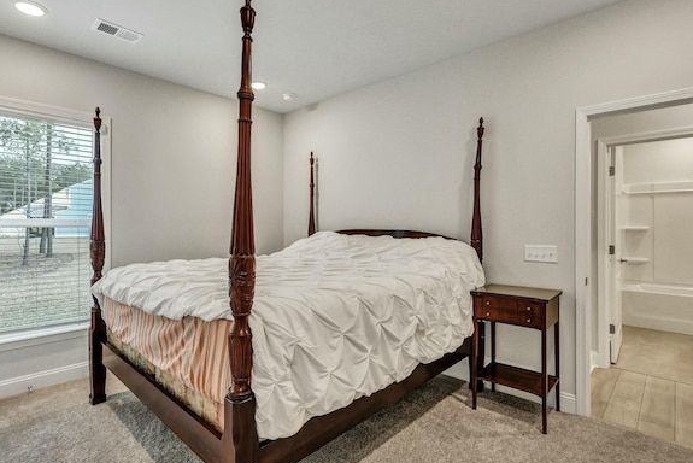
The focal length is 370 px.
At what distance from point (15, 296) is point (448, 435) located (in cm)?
325

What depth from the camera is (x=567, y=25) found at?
2.53 m

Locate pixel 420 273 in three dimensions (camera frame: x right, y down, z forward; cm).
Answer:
(47, 27, 238)

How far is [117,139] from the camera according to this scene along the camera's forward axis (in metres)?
3.14

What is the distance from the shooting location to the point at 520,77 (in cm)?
274

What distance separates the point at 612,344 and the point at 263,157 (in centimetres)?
400

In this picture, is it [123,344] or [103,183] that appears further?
[103,183]

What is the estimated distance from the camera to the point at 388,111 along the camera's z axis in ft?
11.5

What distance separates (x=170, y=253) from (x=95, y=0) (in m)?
2.10

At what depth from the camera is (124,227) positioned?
319 centimetres

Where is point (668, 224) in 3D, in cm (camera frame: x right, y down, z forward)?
(381, -8, 447)

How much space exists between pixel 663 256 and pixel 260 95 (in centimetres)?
506

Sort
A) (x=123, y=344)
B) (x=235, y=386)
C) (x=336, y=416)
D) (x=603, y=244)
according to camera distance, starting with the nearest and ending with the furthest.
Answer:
(x=235, y=386) < (x=336, y=416) < (x=123, y=344) < (x=603, y=244)

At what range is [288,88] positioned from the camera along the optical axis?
3.73 metres

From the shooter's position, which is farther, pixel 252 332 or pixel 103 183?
pixel 103 183

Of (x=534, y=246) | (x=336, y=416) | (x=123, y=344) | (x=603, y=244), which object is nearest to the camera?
(x=336, y=416)

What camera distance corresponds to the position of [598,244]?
127 inches

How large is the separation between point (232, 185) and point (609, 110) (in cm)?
334

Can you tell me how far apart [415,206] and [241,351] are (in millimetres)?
2374

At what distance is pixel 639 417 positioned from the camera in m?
2.43

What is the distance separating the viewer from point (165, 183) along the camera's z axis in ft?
11.4

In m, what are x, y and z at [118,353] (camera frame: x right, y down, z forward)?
(-1.40, 0.75, 2.23)

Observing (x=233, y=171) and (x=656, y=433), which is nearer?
(x=656, y=433)
